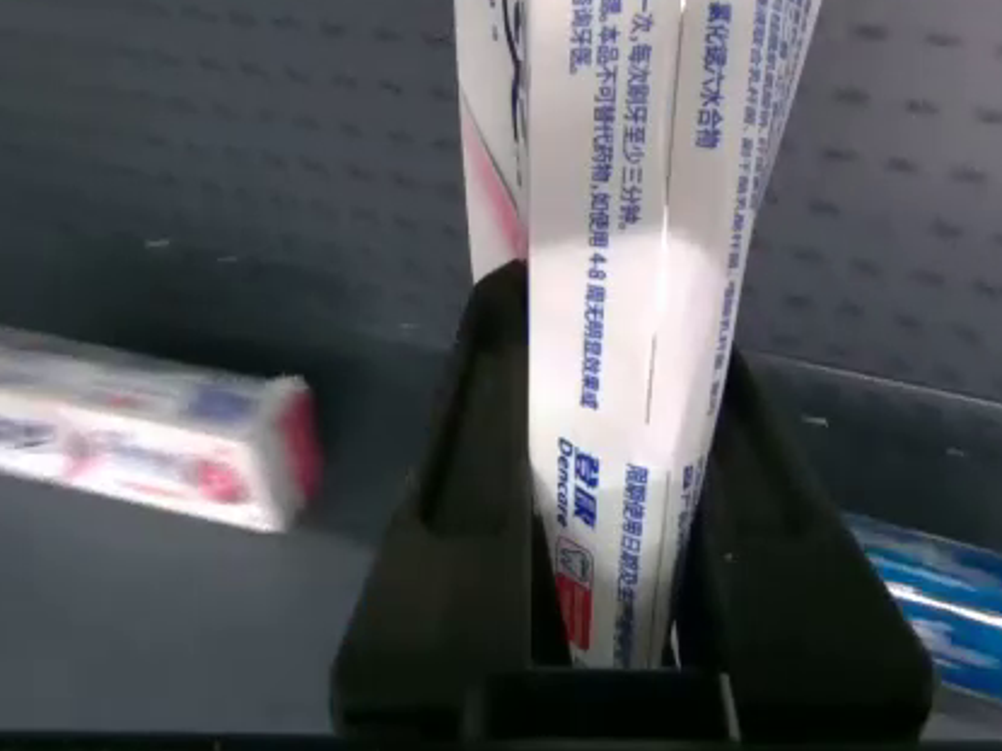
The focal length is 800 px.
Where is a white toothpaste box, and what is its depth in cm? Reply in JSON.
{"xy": [146, 431], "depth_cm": 37.4}
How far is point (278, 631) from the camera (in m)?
0.339
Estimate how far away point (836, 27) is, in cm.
31.4
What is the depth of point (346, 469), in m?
0.412
